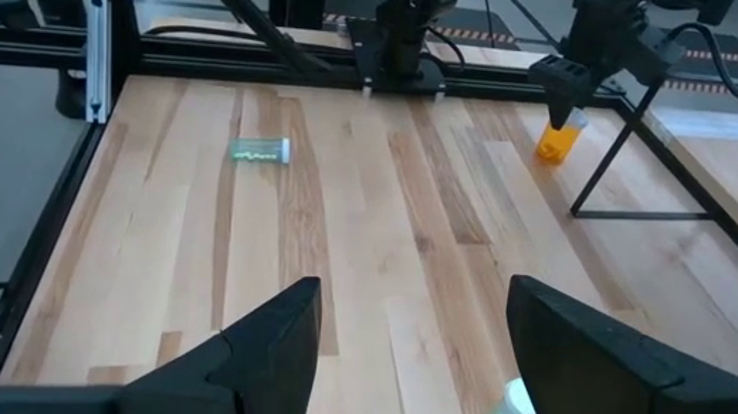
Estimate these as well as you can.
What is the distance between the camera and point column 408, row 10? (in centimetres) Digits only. 58.6
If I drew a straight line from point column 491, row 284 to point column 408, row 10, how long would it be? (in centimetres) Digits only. 36.3
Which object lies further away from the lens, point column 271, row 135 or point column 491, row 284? point column 271, row 135
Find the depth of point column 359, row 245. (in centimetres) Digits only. 44.4
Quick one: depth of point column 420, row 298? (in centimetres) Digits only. 41.0
